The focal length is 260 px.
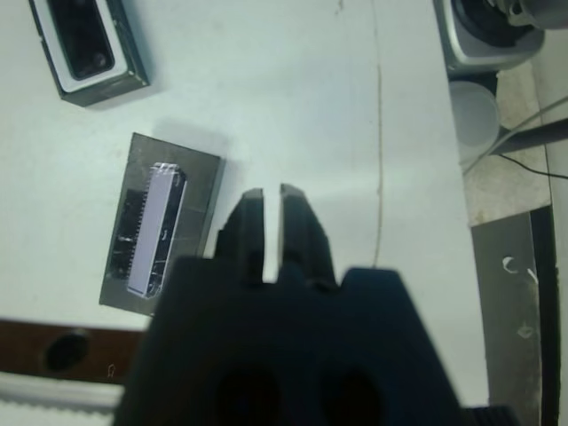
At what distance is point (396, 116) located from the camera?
18.7 cm

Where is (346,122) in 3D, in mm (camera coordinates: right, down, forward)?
(54, -65, 186)

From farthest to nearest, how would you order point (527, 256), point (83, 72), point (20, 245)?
1. point (527, 256)
2. point (20, 245)
3. point (83, 72)

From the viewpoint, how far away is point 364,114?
0.186 m

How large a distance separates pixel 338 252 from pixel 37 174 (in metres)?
0.227

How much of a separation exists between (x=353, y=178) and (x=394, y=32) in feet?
0.339

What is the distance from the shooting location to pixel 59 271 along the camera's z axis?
195mm

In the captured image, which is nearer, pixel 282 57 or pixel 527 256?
pixel 282 57

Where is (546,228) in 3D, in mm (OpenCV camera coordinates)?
(964, 49, 888)

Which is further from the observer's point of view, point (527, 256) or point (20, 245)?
point (527, 256)

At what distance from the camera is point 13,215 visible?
7.40 inches

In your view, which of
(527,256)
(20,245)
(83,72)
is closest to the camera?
(83,72)

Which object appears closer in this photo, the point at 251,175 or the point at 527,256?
the point at 251,175

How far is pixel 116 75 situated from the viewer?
15.6 cm

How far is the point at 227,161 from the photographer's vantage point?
0.187 meters

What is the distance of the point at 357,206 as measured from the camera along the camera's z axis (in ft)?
0.641

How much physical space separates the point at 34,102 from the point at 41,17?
0.181 feet

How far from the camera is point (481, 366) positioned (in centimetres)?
21.8

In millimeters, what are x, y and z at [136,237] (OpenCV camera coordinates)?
(-86, 14, 166)

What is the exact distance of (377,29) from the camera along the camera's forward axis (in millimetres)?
178

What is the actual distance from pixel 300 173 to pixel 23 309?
238 millimetres

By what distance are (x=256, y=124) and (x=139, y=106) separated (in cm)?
8.1

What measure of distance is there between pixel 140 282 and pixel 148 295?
0.010 metres
